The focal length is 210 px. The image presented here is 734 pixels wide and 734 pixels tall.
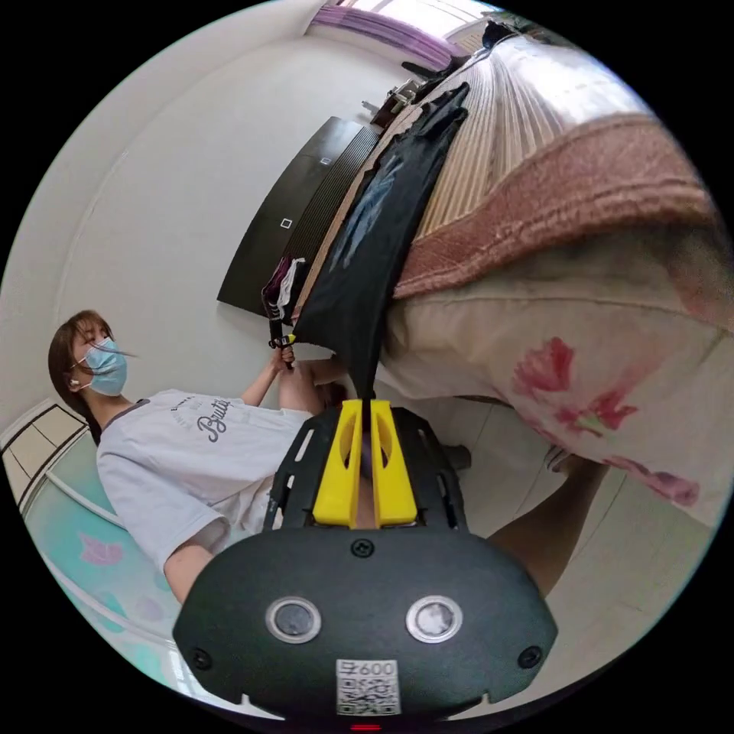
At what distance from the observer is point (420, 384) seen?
0.31 meters

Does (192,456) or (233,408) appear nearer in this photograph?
(192,456)

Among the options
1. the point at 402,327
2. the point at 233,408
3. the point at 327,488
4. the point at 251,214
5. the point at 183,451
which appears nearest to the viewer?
the point at 327,488

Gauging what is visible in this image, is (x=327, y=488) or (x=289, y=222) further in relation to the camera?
(x=289, y=222)

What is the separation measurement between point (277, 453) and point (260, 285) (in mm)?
1862

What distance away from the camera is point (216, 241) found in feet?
5.50

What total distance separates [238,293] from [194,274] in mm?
619

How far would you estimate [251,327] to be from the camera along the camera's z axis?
2022 mm

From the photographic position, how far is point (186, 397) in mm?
579

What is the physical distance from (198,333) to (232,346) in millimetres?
428

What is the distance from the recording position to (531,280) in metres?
0.10

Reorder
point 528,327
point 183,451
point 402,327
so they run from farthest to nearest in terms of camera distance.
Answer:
1. point 183,451
2. point 402,327
3. point 528,327

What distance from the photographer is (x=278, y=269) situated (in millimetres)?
1431

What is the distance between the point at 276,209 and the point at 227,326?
131.2cm

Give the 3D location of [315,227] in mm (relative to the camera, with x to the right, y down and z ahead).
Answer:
(-509, -1507, 1835)

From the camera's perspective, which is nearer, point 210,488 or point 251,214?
point 210,488

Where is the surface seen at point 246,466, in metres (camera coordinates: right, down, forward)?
(-0.322, 0.241, 0.499)

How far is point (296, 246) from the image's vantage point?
1.84 metres

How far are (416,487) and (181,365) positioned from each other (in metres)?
2.75

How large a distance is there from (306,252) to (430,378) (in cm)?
212.6

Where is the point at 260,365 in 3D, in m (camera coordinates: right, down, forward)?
(-1.125, -0.116, 2.132)

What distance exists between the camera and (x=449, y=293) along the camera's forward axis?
177 millimetres

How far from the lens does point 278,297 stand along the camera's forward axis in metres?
1.46
